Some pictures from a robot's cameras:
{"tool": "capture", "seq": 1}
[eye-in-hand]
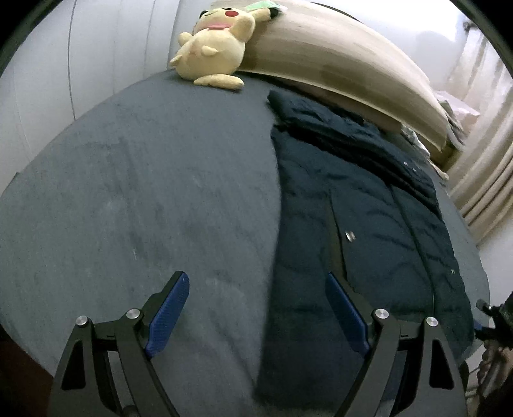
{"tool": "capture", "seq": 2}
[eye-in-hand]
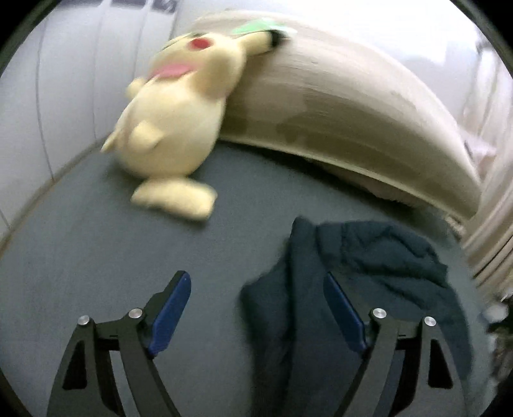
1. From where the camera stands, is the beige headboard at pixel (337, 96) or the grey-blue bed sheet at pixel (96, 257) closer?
The grey-blue bed sheet
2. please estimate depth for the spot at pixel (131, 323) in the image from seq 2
6.4 cm
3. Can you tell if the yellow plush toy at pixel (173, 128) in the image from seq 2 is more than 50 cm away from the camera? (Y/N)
N
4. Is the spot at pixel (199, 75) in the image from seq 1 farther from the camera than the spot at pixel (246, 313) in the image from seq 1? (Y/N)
Y
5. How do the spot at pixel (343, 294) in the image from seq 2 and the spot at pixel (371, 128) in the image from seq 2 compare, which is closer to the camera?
The spot at pixel (343, 294) in the image from seq 2
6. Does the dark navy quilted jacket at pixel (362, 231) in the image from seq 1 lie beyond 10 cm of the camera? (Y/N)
Y
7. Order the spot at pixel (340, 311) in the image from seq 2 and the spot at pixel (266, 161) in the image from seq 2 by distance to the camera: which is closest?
The spot at pixel (340, 311) in the image from seq 2
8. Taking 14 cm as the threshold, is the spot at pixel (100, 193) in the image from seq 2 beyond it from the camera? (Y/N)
Y
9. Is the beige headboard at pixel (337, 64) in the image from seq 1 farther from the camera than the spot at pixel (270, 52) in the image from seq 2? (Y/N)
Y
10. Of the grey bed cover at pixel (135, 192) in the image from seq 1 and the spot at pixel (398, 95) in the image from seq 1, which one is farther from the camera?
The spot at pixel (398, 95) in the image from seq 1
